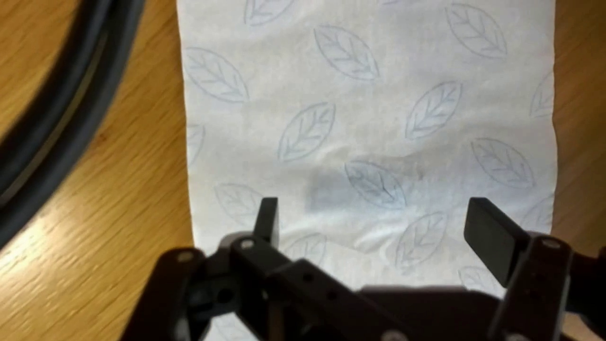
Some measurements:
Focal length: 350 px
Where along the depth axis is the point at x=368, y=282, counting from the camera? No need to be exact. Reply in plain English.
The point at x=368, y=282 sits about 19 cm away.

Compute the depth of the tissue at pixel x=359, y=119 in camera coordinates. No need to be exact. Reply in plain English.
The tissue at pixel x=359, y=119 sits about 18 cm away.

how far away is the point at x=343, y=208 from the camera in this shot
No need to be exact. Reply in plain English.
Depth: 19 cm.

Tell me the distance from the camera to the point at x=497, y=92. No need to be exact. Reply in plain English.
Depth: 18 cm.

